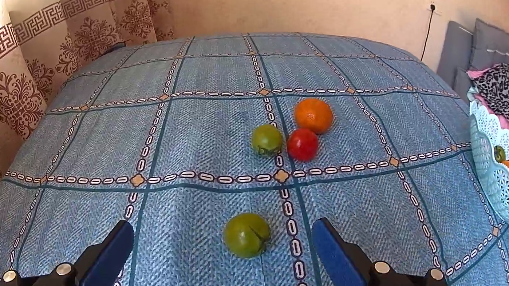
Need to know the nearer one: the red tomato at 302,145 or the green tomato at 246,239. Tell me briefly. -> Should be the green tomato.
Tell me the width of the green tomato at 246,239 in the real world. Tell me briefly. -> Approximately 1.1 in.
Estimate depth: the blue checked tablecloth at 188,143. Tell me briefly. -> 8.4 in from the camera.
